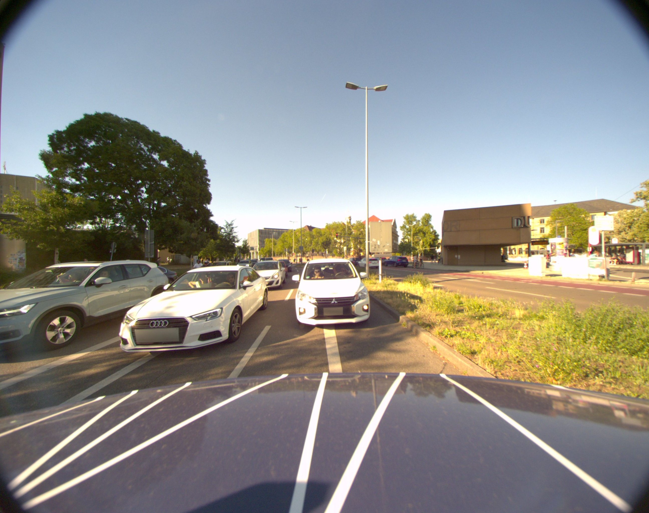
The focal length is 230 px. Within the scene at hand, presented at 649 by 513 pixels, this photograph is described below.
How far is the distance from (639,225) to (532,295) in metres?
77.2

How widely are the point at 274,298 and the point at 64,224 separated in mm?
9403

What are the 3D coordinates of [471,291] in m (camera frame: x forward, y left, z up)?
(10.74, -6.89, -1.51)

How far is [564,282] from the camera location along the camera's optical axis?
41.3 ft

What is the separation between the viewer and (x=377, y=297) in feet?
26.9

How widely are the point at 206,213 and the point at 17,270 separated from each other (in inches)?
801

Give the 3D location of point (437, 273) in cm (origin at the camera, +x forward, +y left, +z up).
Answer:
(2023, -989, -132)

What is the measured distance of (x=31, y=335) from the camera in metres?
3.86

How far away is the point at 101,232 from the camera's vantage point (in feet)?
115

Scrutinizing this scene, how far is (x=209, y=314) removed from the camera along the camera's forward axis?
3730 millimetres

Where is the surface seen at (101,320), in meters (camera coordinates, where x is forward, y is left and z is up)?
(5.06, 4.99, -1.37)

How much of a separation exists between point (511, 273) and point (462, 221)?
483 inches

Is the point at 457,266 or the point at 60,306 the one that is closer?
the point at 60,306

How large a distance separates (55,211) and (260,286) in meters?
9.45

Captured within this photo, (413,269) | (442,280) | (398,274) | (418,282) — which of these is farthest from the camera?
(413,269)

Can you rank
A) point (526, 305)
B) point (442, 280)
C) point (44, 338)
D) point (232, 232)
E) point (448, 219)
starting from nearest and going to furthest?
point (44, 338), point (526, 305), point (442, 280), point (448, 219), point (232, 232)

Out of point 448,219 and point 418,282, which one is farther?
point 448,219

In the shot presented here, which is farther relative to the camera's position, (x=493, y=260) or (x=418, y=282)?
(x=493, y=260)

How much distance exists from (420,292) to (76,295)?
9991mm

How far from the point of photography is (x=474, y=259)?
32.3 meters

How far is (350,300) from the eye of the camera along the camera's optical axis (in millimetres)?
4665

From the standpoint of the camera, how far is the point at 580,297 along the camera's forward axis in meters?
8.60

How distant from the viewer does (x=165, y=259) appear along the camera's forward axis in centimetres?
6109
